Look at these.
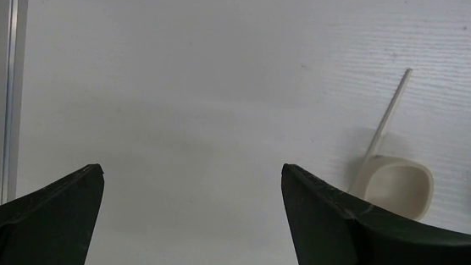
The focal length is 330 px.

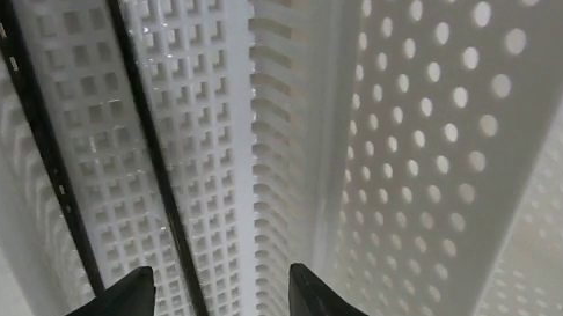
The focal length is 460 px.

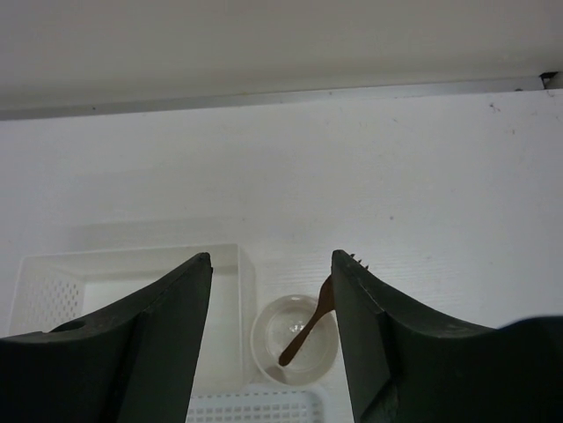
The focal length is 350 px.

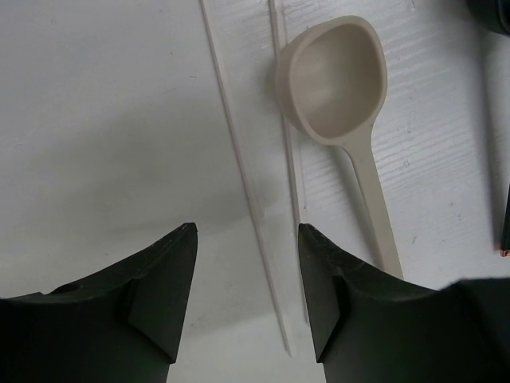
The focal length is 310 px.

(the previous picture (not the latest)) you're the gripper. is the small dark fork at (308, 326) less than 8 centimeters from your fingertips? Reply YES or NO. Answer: NO
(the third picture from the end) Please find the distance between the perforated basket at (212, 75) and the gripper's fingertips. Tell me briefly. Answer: Distance is 6.8 centimeters.
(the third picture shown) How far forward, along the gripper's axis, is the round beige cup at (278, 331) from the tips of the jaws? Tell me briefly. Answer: 5.9 centimeters along the approach axis.
